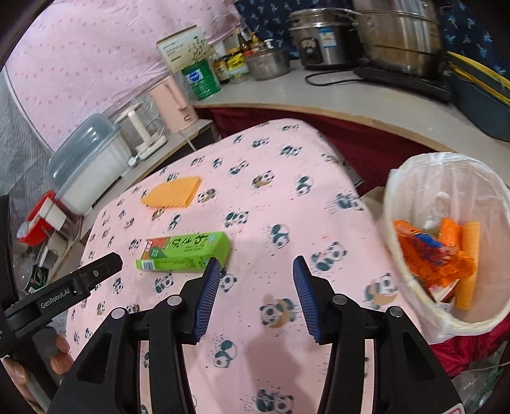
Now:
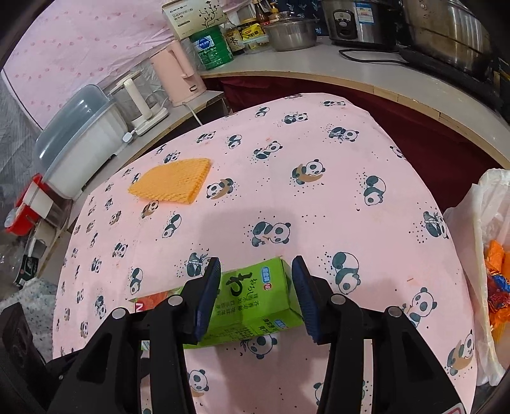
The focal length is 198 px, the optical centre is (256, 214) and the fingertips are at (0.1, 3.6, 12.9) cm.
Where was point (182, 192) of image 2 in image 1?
[181, 200]
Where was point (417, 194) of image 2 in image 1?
[336, 183]
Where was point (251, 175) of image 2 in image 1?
[227, 185]
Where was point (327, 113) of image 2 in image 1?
[283, 136]
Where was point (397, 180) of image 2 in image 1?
[322, 176]
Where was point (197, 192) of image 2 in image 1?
[191, 199]
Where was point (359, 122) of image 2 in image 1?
[303, 140]
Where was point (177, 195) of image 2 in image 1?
[178, 202]
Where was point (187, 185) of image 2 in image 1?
[184, 195]
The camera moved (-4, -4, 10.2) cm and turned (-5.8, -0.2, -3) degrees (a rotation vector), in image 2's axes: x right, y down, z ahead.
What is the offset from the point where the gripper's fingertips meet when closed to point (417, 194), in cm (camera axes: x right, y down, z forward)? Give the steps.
In image 1: (336, 183)
Lens distortion: too large to triangulate
Depth ≈ 13.6 cm
Right of the camera ≈ 14.8 cm
Down from the camera ≈ -1.9 cm
Offset = (right, down, depth) − fingertips = (14.8, -1.9, 13.6) − (0.1, 3.6, 12.9) = (14.7, -5.5, 0.7) cm
Between the fingers? no
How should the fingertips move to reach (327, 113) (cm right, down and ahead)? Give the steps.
In image 1: (283, 136)
Lens distortion: too large to triangulate
Depth ≈ 24.1 cm
Right of the camera ≈ 10.1 cm
Down from the camera ≈ -14.2 cm
Offset = (right, down, depth) − fingertips = (10.1, -14.2, 24.1) − (0.1, 3.6, 12.9) = (10.0, -17.8, 11.2) cm
Between the fingers? no
